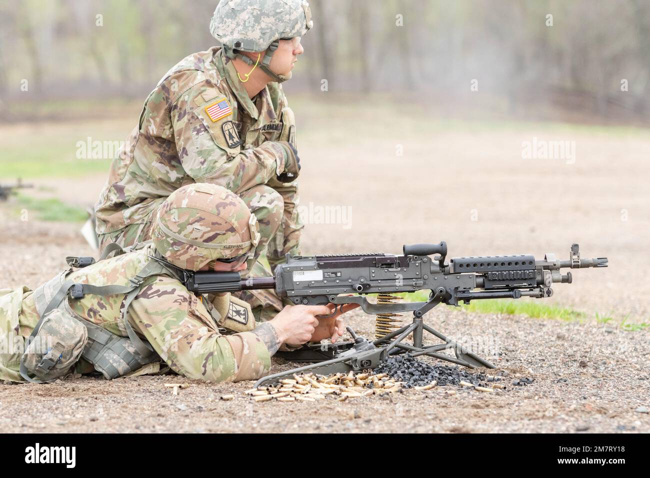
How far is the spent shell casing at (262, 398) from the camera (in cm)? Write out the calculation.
Edges: (252, 399), (272, 396)
Actual span ~ 10.8 cm
Span in pixels = sqrt((272 - 252)**2 + (399 - 396)**2) = 20 px
Focal length ~ 860 px
Depth = focal length * actual span / span in pixels = 860 * 10.8 / 20 = 464.4 cm
